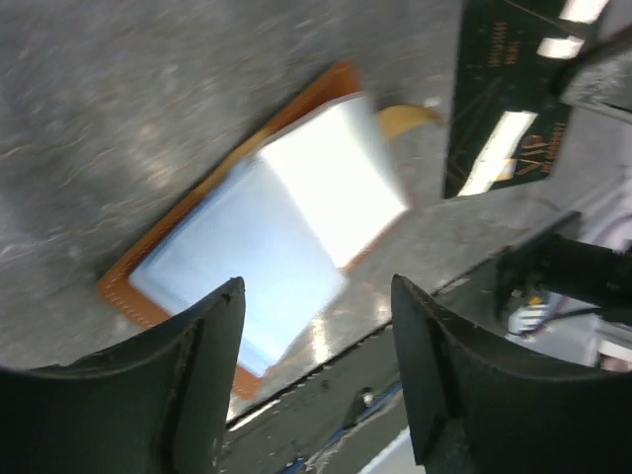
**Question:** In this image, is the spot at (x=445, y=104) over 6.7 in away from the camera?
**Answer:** Yep

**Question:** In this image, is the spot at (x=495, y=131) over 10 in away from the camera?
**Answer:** Nope

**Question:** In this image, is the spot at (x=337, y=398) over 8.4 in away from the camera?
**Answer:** Yep

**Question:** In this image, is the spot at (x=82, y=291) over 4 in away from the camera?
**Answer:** Yep

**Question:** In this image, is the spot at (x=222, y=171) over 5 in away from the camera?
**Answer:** Yep

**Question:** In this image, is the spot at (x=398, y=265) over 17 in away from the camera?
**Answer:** Nope

